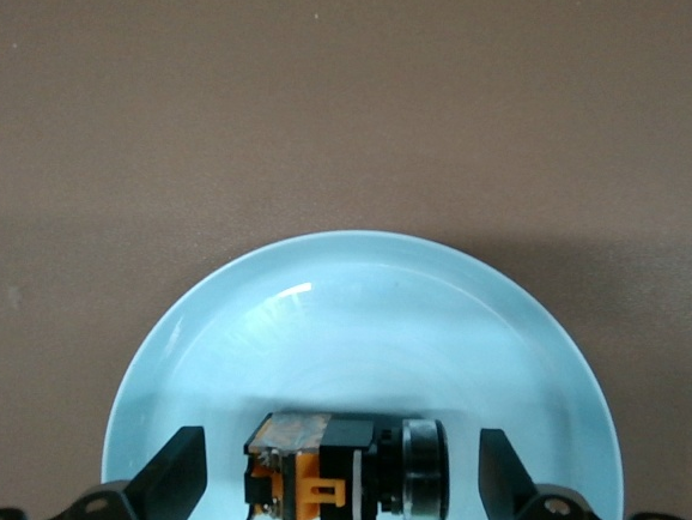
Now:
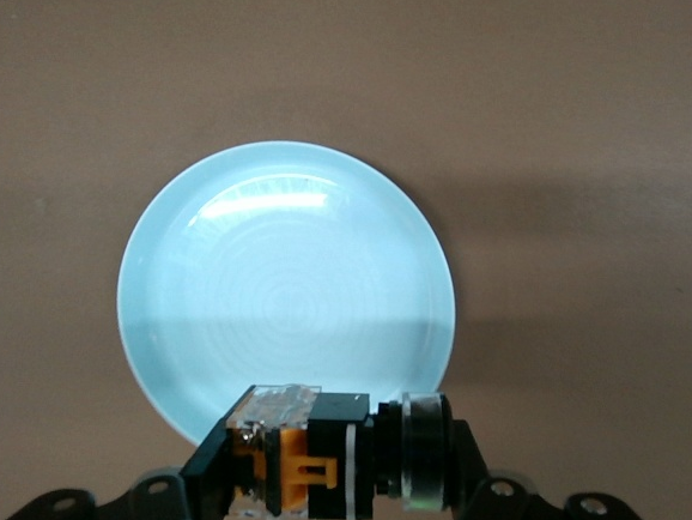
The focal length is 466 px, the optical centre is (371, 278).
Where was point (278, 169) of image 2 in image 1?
[359, 269]
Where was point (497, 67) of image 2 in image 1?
[675, 143]
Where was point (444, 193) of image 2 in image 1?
[594, 313]
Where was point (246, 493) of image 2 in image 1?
moved
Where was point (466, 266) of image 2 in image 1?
[621, 420]
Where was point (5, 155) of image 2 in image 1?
out of view
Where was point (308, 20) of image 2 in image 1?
[412, 69]
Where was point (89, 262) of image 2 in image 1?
[72, 382]
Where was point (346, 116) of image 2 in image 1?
[458, 199]
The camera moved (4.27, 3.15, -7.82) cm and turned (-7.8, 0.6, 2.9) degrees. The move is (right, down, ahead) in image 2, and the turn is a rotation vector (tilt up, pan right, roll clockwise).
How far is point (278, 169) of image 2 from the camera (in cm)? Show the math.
Same point in image 1: (359, 269)
Lens distortion: small
Without the rotation = (359, 269) rotated by (7.8, -0.6, -2.9) degrees = (352, 206)
Disparity in x = 352 − 278 = 74 px
Pixels from centre = 352 − 371 = -19 px
Depth = (focal length × move right − pixels from centre × move ahead) ÷ disparity = (466 × 4.27 − (-19) × (-7.82)) ÷ 74 = (1989.82 − 148.58) ÷ 74 = 1841.24 ÷ 74 = 24.9 cm
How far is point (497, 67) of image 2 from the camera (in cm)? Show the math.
Same point in image 1: (675, 143)
Lens distortion: small
Without the rotation = (675, 143) rotated by (7.8, -0.6, -2.9) degrees = (675, 56)
Disparity in x = 675 − 497 = 178 px
Pixels from centre = 675 − 371 = 304 px
Depth = (focal length × move right − pixels from centre × move ahead) ÷ disparity = (466 × 4.27 − 304 × (-7.82)) ÷ 178 = (1989.82 − (-2377.28)) ÷ 178 = 4367.1 ÷ 178 = 24.5 cm
